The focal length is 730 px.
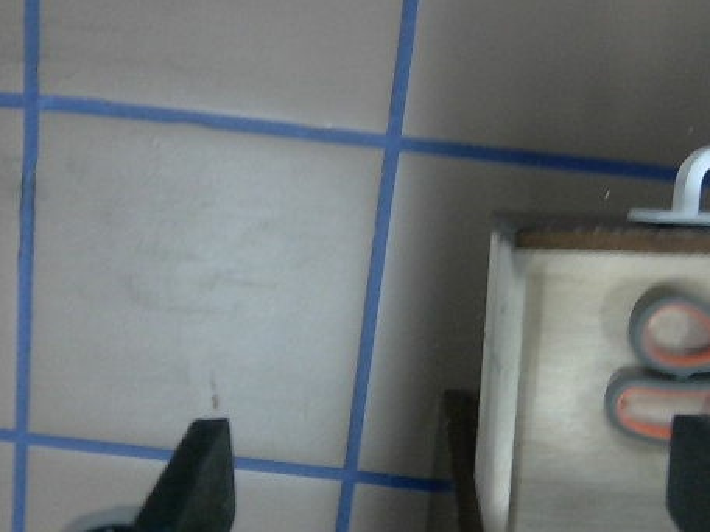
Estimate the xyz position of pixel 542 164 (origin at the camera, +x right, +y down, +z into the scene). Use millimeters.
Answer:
(123, -67, 468)

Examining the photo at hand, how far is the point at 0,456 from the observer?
0.55m

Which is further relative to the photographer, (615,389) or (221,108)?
(221,108)

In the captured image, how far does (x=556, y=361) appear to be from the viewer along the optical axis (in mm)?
369

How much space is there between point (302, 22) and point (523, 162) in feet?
0.55

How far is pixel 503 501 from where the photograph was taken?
36.0cm

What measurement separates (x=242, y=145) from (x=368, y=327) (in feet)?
0.49

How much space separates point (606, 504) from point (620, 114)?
240 mm

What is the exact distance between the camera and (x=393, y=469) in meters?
0.53

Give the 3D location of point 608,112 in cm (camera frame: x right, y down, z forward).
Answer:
(16.3, -9.9, 45.7)

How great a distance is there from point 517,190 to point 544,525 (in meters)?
0.21

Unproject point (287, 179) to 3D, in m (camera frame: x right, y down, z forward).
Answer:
(-0.044, -0.057, 0.483)

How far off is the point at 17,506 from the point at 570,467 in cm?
40.6

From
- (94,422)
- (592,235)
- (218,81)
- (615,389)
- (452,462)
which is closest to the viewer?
(592,235)

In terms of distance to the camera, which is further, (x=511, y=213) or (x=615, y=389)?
(x=511, y=213)

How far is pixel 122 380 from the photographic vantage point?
1.722 ft

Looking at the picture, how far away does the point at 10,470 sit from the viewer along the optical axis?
0.55 m

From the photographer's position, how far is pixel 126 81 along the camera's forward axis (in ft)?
1.56

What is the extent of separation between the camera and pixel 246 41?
46.5 cm

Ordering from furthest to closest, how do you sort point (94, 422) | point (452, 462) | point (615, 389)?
point (94, 422) → point (452, 462) → point (615, 389)

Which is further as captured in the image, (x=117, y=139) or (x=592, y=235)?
(x=117, y=139)

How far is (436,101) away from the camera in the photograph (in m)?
0.46

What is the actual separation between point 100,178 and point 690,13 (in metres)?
0.40
